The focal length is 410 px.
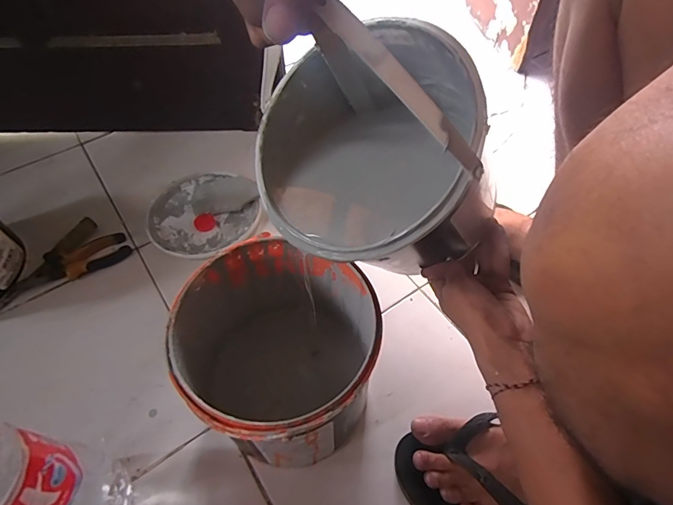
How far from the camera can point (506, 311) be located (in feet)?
1.162

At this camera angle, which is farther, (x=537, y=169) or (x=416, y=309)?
(x=537, y=169)

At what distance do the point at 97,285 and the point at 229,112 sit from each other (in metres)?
0.370

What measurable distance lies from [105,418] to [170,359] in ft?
0.741

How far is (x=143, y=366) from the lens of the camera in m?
0.510

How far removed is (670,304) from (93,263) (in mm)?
644

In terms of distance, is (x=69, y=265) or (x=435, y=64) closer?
(x=435, y=64)

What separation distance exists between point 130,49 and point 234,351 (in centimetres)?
50.1

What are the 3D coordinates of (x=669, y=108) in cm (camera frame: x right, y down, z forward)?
(9.1, -4.0, 11.2)

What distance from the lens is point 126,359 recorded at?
1.700 feet

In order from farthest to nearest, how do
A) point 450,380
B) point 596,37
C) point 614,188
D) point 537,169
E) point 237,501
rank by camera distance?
1. point 537,169
2. point 450,380
3. point 237,501
4. point 596,37
5. point 614,188

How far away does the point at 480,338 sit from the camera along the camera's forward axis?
33.7cm

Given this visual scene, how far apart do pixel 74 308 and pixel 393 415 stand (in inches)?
17.54

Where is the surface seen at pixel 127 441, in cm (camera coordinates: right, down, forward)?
(-23.2, 21.1, 45.5)

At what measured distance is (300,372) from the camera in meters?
0.469

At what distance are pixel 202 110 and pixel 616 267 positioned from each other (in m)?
0.742

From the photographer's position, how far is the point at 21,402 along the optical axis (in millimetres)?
490

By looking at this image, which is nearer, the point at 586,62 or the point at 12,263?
the point at 586,62

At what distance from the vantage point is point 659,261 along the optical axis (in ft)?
0.332

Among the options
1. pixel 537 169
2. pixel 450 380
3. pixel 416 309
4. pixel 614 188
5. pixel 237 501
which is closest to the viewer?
pixel 614 188

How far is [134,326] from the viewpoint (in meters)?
0.546

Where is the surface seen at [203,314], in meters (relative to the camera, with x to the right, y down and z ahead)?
(-0.154, 0.071, 0.471)

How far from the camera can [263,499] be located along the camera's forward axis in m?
0.429
